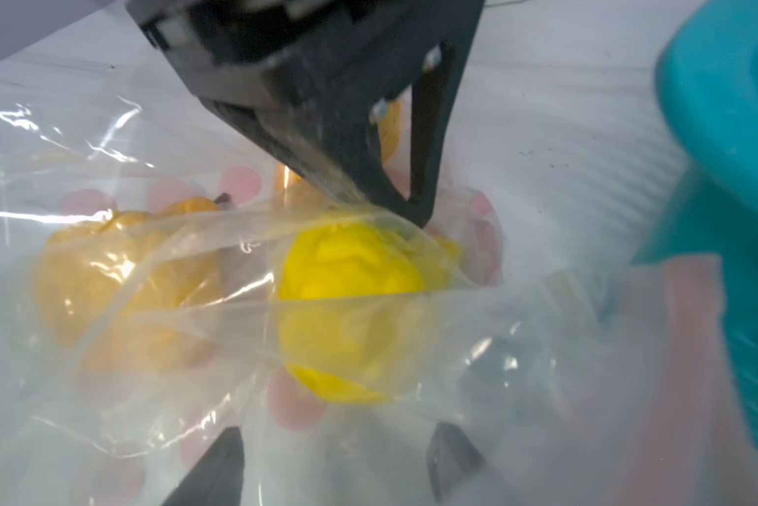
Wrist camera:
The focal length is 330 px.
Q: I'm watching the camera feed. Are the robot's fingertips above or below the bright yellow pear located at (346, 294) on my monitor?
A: The robot's fingertips appear below the bright yellow pear located at (346, 294) in the photo.
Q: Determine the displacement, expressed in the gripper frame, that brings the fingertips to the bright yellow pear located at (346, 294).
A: Travel 0.2cm to the right, 2.9cm up and 2.8cm forward.
